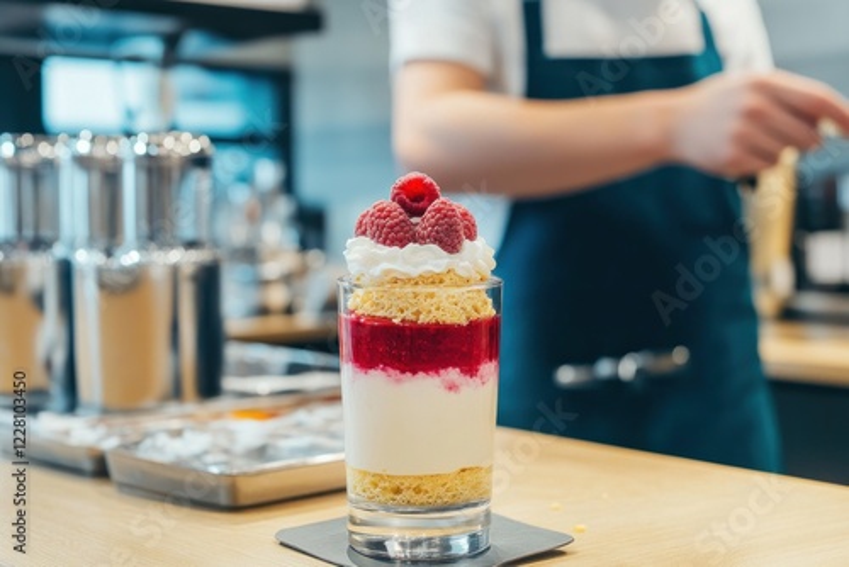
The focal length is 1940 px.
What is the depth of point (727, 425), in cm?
127.1
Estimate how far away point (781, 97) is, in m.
1.106
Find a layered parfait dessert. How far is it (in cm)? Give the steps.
Location: (418, 353)
Edge pixels: (418, 174), (421, 506)
Apparent size = sqrt((421 - 418)^2 + (506 - 174)^2) = 332 px
Actual size: about 14.1 cm
Depth = focal length * actual size / apparent size = 1940 * 14.1 / 332 = 82.4 cm
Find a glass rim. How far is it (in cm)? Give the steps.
Location: (459, 287)
Edge pixels: (337, 284), (501, 286)
Apparent size = sqrt((501 - 337)^2 + (286 - 284)^2) = 164 px
Actual size: about 7.1 cm
Depth = focal length * actual size / apparent size = 1940 * 7.1 / 164 = 84.0 cm
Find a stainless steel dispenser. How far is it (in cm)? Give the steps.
Location: (143, 274)
Edge pixels: (140, 134), (150, 406)
Apparent size = sqrt((150 - 140)^2 + (406 - 134)^2) = 272 px
Actual size: about 16.2 cm
Depth = focal length * actual size / apparent size = 1940 * 16.2 / 272 = 115.5 cm
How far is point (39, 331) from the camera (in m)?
1.152
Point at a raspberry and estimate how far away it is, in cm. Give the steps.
Location: (386, 224)
Edge pixels: (359, 218), (415, 233)
Apparent size = sqrt((415 - 359)^2 + (233 - 218)^2) = 58 px
Actual size: about 2.5 cm
Depth = focal length * actual size / apparent size = 1940 * 2.5 / 58 = 83.6 cm
